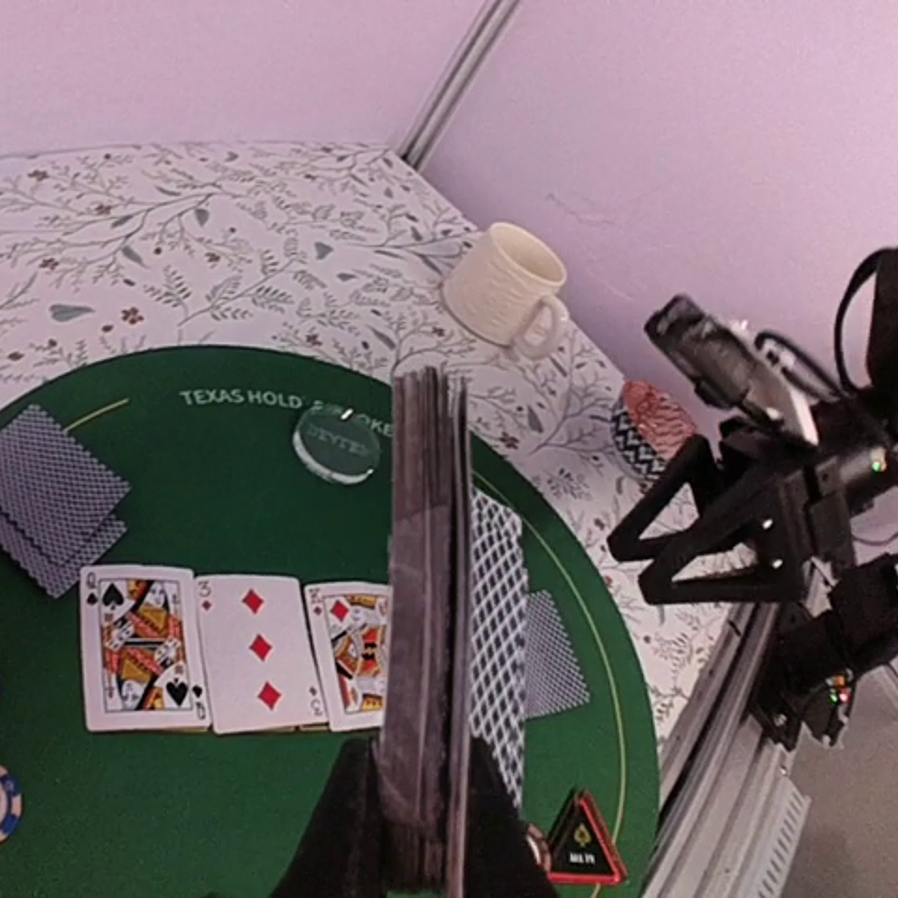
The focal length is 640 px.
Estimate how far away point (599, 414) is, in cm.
63.2
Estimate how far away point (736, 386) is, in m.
0.26
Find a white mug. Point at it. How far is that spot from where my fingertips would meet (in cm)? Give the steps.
Where the fingertips would meet: at (414, 763), depth ≈ 9.4 cm
White mug: at (511, 275), depth ≈ 56.0 cm
Forward = object depth − fingertip depth = 56.0 − 9.4 = 46.6 cm
Right of the fingertips ≈ 8.9 cm
Down from the fingertips ≈ -20.1 cm
Straight-line distance = √(forward² + right² + down²) = √(46.6² + 8.9² + (-20.1)²) = 51.5 cm
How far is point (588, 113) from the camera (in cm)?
69.4
